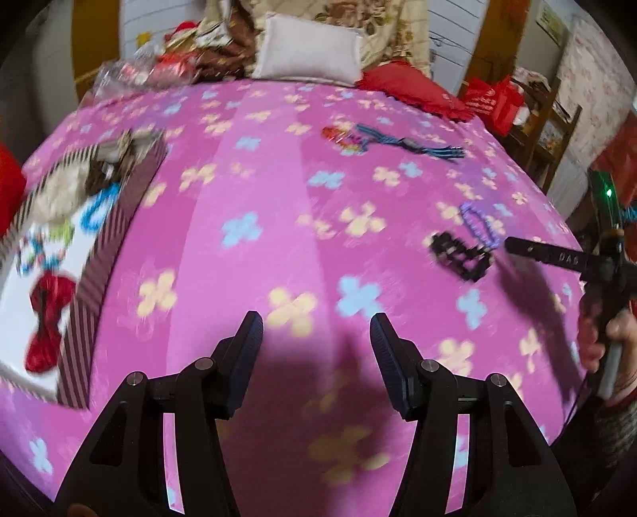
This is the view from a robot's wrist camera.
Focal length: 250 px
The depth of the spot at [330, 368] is six inches.
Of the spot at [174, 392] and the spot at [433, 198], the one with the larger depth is the spot at [433, 198].
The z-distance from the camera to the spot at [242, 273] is seven inches.
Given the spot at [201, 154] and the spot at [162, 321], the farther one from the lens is the spot at [201, 154].
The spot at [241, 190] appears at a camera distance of ten inches.
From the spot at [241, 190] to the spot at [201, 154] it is four inches.
